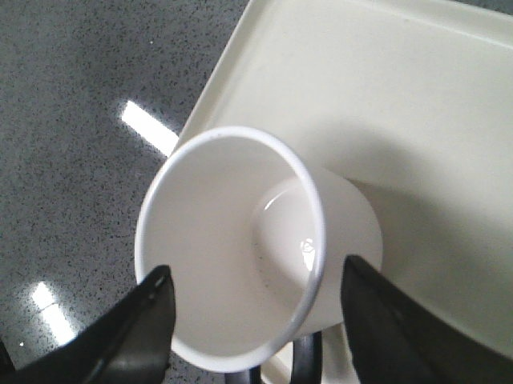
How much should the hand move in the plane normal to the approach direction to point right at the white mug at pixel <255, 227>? 0.3cm left, 4.5cm down
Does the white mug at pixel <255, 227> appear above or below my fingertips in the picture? above
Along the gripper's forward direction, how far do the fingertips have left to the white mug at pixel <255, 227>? about 12.9cm
